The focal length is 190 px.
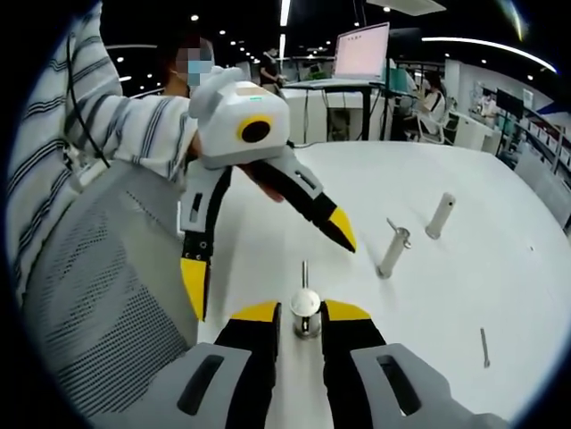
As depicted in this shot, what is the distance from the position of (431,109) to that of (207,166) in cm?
231.2

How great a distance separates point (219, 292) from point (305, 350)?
4.22 inches

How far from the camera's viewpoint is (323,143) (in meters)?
0.48

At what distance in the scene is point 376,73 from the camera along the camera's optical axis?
1.409 feet

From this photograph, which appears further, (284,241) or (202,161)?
(284,241)

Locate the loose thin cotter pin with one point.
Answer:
[484, 347]

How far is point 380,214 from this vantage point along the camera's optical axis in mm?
254

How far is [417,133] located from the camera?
166.6 centimetres

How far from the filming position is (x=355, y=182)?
1.046 feet

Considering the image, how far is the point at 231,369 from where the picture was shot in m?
0.04

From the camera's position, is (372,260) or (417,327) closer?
(417,327)

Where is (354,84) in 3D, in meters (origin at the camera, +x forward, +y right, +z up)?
(0.433, 0.177, 0.393)

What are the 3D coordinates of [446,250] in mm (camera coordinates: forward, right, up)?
(190, 203, -43)

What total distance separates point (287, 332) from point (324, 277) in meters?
0.07

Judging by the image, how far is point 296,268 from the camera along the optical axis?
7.86 inches

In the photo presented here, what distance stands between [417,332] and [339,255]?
12.4cm

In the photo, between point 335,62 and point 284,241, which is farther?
point 335,62

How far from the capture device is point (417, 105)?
1507 mm
